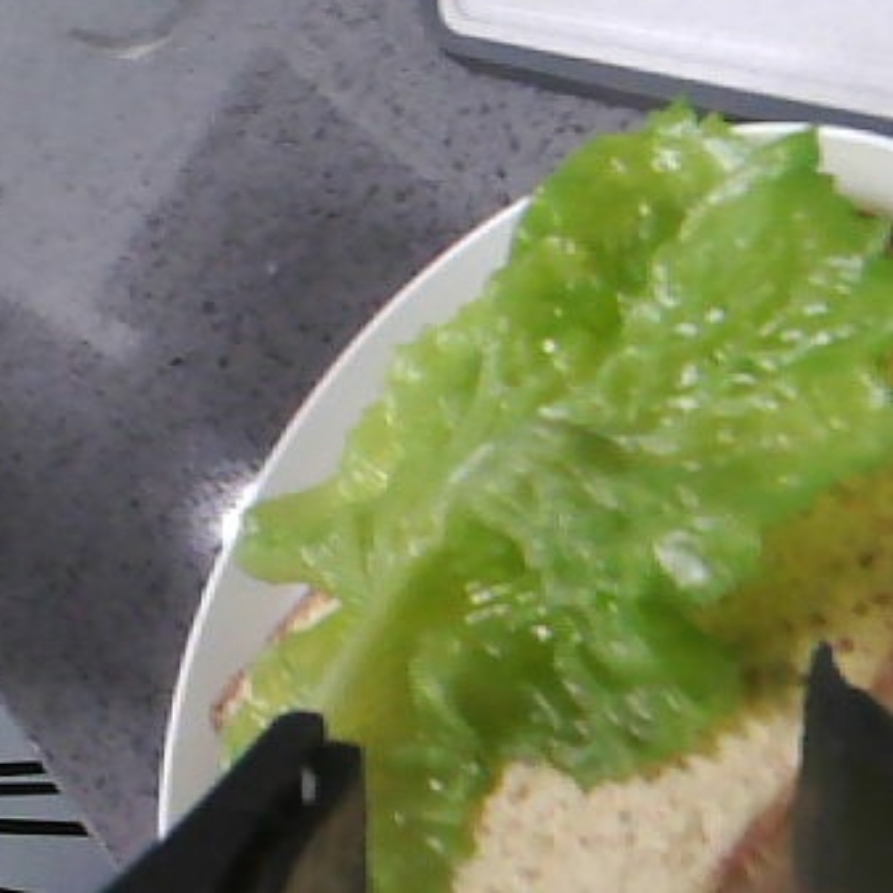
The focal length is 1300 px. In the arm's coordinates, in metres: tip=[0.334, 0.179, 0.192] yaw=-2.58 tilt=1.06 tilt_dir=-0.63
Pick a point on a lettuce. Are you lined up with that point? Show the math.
Lettuce: at (608, 446)
Going straight down, the gripper lands at: (579, 799)
Offset right in the image ≈ -0.018 m (measured in the arm's xy plane; from this camera angle, the point appears right of the landing spot)
Offset up in the image ≈ 0.065 m
Image right, in the arm's axes = (cos(yaw), sin(yaw)) = (cos(-2.58), sin(-2.58)) = (-0.846, -0.533)
Image up, in the arm's axes = (-sin(yaw), cos(yaw)) = (0.533, -0.846)
Move = offset right * image right + offset up * image up = -0.018 * (-0.846, -0.533) + 0.065 * (0.533, -0.846) = (0.050, -0.045) m
Goal = tip + move = (0.334, 0.179) + (0.050, -0.045) = (0.384, 0.134) m
Distance to move = sqrt(0.050^2 + (-0.045)^2) = 0.067 m
Lined up (within 0.02 m)? 0.067 >= 0.02, so no
